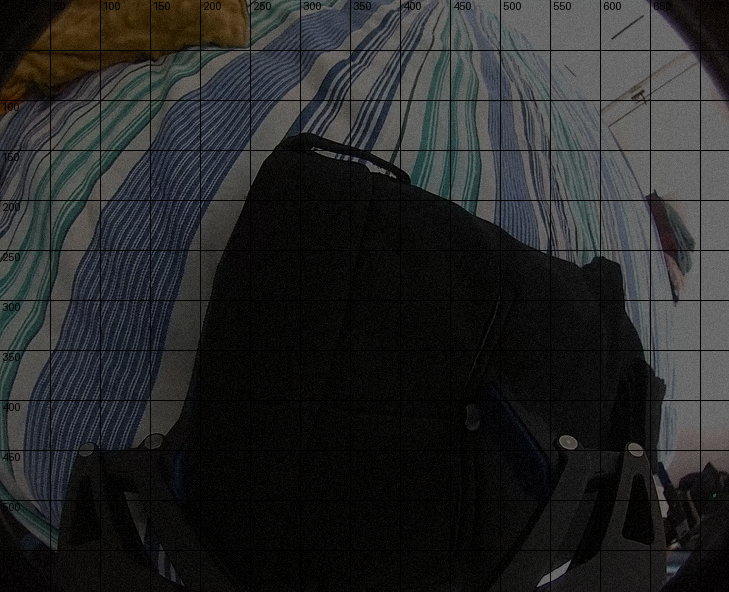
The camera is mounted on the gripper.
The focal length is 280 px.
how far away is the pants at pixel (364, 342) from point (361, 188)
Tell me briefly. That's roughly 4.8 centimeters.
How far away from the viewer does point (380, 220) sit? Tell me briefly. The depth is 8.6 centimeters.
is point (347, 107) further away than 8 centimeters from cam Yes.
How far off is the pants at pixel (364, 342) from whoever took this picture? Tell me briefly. Approximately 8.2 centimeters.
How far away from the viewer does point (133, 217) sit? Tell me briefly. Point (133, 217) sits about 8.0 centimeters away.
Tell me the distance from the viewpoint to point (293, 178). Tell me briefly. Looks like 8.0 centimeters.
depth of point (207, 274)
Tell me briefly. The camera is 9.4 centimeters from point (207, 274).
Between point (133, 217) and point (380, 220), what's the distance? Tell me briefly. Just about 9.7 centimeters.
